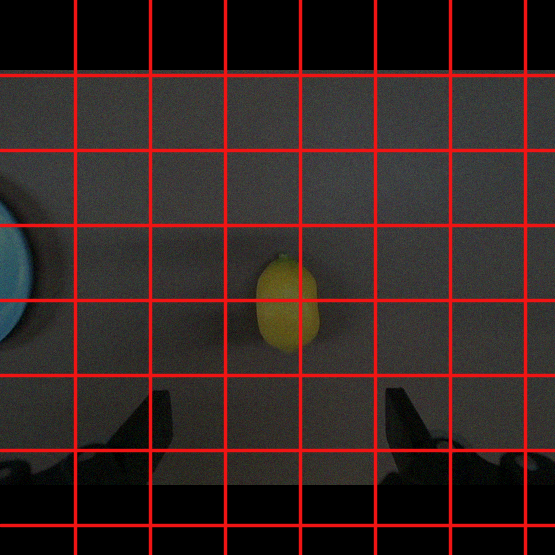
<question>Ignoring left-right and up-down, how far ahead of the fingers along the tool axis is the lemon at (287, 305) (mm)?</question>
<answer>Roughly 143 mm</answer>
